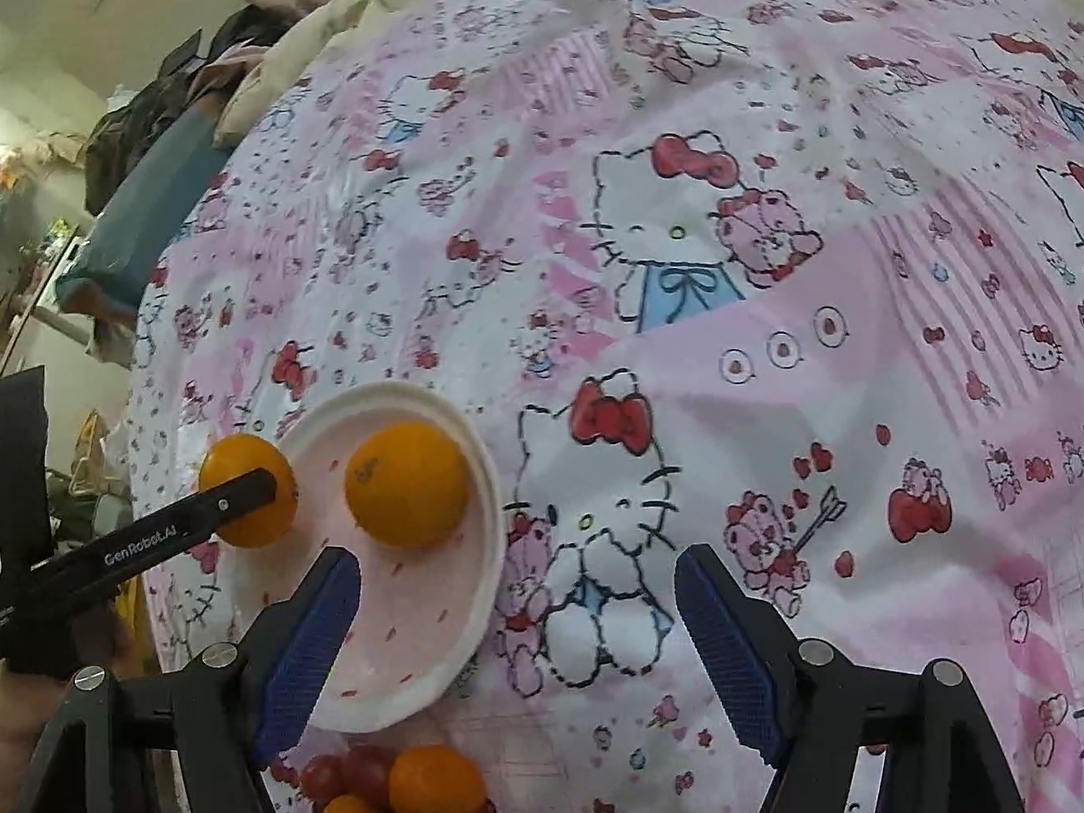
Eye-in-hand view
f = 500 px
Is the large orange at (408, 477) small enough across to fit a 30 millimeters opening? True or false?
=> False.
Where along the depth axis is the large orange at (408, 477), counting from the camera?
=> 22 centimeters.
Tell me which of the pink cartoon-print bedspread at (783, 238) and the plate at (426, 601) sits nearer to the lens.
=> The pink cartoon-print bedspread.
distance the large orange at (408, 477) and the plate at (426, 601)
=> 7 centimeters.
